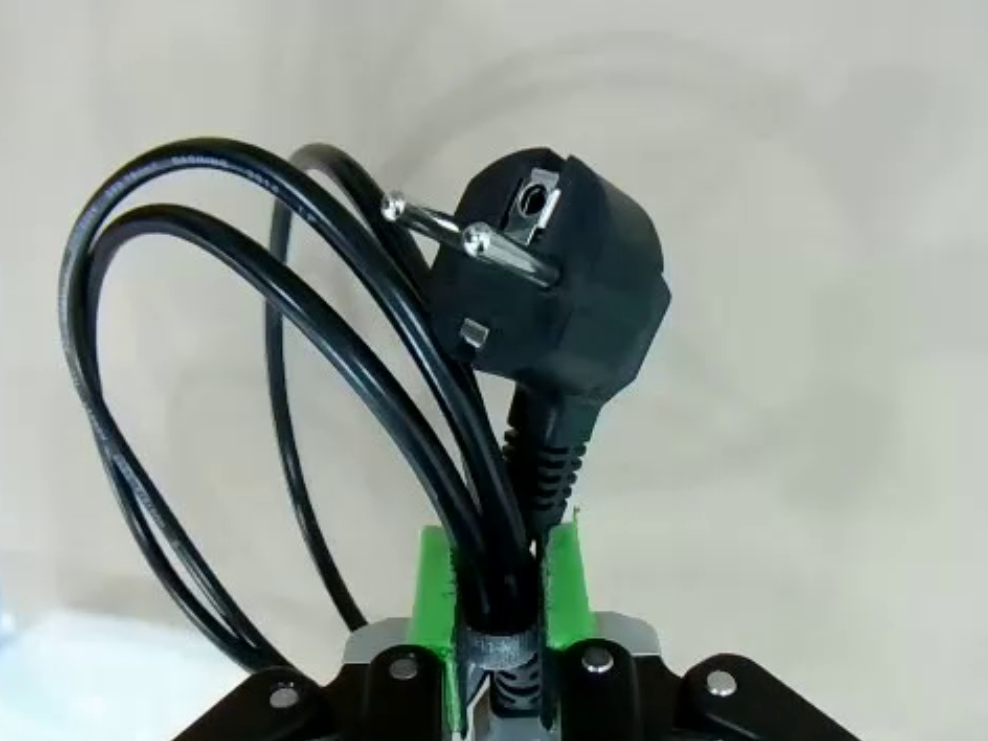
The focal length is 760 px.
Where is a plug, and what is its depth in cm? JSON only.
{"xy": [549, 294], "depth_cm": 11.8}
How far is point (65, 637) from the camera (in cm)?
36.1
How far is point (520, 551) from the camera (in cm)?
13.8
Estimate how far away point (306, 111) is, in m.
0.231
